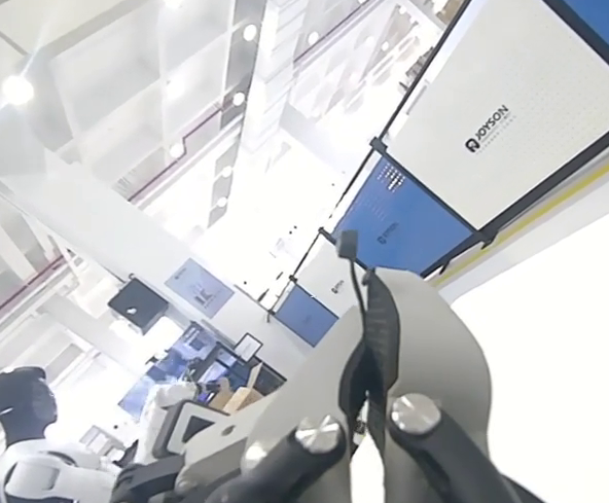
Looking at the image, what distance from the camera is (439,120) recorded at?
280.5 centimetres

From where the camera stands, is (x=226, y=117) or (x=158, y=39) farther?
(x=226, y=117)

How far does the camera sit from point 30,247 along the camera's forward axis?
5902 mm

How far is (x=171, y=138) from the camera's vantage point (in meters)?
6.64

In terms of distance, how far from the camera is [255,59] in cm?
671.4

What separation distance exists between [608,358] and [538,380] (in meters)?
0.07

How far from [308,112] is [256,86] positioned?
76.5 cm

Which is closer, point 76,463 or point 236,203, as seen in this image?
point 76,463

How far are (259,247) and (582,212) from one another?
4773 mm

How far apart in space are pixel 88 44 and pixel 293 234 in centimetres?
289.1

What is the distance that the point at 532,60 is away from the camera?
2.23 meters

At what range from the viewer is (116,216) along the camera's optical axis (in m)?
4.78

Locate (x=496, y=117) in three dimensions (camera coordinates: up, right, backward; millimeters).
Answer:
(731, 1101, -2545)

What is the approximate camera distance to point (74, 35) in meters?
4.92

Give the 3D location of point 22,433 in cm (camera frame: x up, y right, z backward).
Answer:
(-62.5, -92.4, -165.1)

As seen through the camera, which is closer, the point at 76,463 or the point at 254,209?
the point at 76,463

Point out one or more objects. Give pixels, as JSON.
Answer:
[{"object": "black zip tie", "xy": [352, 251]}]

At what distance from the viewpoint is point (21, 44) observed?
15.651 ft
